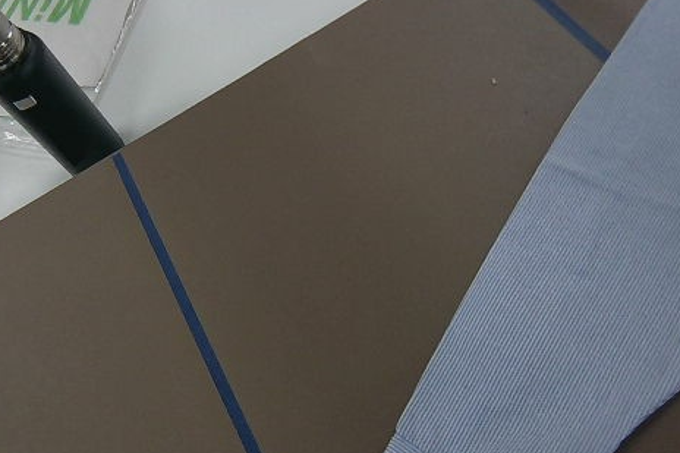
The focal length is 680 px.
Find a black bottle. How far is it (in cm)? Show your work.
Position in the image: (16, 68)
Edges: (6, 109), (61, 64)
Apparent size = √((61 − 6)² + (109 − 64)²) = 71 px
True size ≈ 6.6 cm
Distance from the camera = focal length × true size ÷ apparent size = 680 × 6.6 ÷ 71 = 63.2 cm
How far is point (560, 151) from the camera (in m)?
0.534
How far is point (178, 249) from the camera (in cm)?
59.1
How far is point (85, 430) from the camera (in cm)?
54.2
